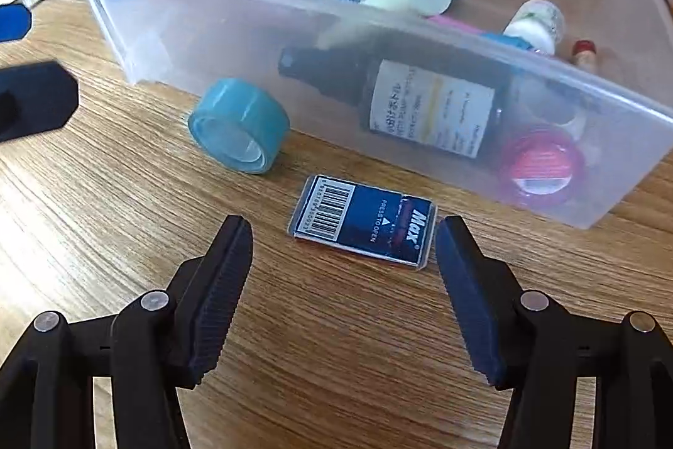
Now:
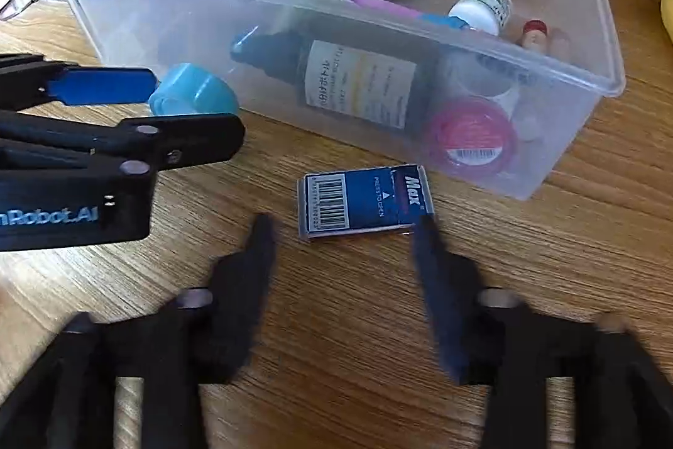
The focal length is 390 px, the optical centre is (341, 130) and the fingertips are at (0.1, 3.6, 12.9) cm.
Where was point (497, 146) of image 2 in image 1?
[565, 176]
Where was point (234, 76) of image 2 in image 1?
[283, 93]
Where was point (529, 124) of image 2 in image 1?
[593, 153]
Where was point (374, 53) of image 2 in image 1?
[446, 76]
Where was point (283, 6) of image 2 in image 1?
[338, 18]
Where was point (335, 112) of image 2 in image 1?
[402, 138]
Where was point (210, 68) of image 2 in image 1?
[255, 83]
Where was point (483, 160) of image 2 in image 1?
[550, 190]
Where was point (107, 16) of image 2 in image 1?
[133, 19]
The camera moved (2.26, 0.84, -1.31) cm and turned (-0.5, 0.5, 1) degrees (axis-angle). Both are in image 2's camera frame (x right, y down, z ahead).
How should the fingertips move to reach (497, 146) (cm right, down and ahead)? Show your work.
In image 1: (565, 176)
Lens distortion: too large to triangulate
Depth by eye ≈ 13.0 cm
Right of the camera ≈ 5.5 cm
Down from the camera ≈ 0.6 cm
Offset = (right, down, depth) - fingertips = (5.5, 0.6, 13.0) - (0.1, 3.6, 12.9) = (5.4, -3.0, 0.1) cm
Between the fingers? no
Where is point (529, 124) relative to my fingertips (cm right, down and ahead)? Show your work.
In image 1: (593, 153)
Lens distortion: too large to triangulate
Depth by eye ≈ 11.5 cm
Right of the camera ≈ 6.1 cm
Down from the camera ≈ -0.2 cm
Offset = (right, down, depth) - fingertips = (6.1, -0.2, 11.5) - (0.1, 3.6, 12.9) = (6.0, -3.8, -1.4) cm
Between the fingers? no
